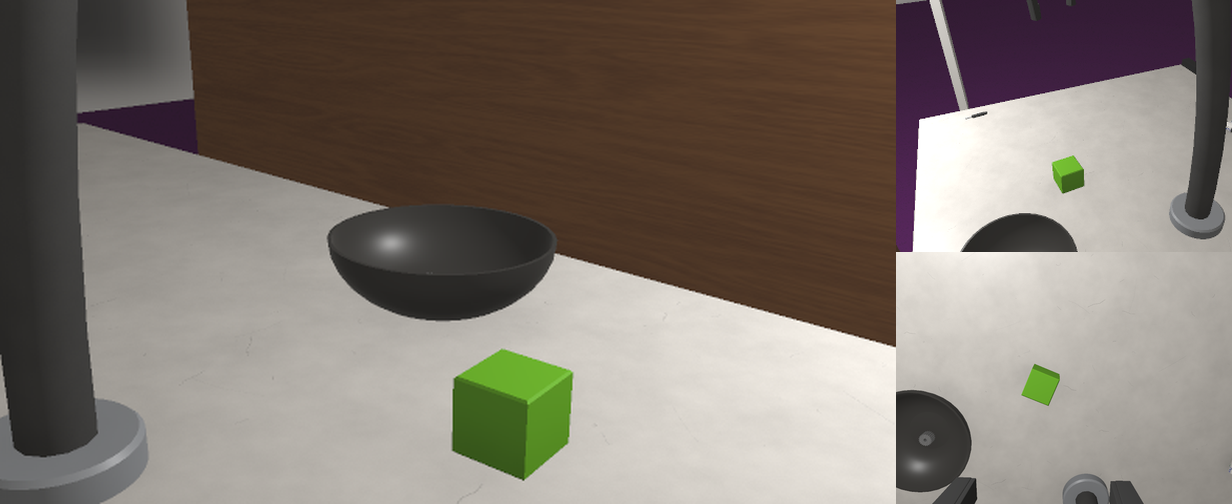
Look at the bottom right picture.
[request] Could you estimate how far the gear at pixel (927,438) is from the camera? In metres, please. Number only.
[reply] 0.456
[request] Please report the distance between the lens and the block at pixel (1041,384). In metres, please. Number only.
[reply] 0.411
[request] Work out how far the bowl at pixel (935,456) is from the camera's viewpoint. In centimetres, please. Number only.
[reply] 47.7
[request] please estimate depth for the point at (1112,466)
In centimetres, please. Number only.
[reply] 49.9
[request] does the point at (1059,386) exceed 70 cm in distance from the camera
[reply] nope
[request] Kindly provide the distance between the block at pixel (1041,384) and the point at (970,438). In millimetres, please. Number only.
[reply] 149
